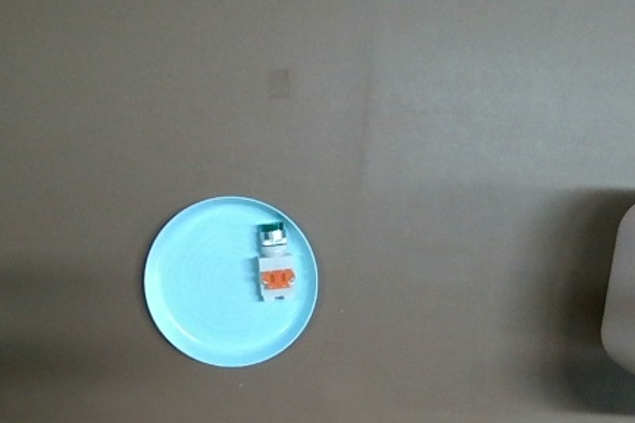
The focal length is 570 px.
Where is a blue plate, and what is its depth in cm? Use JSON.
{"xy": [209, 310], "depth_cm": 62.3}
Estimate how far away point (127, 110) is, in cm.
59.2
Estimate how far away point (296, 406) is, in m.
0.646
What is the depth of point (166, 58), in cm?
58.4
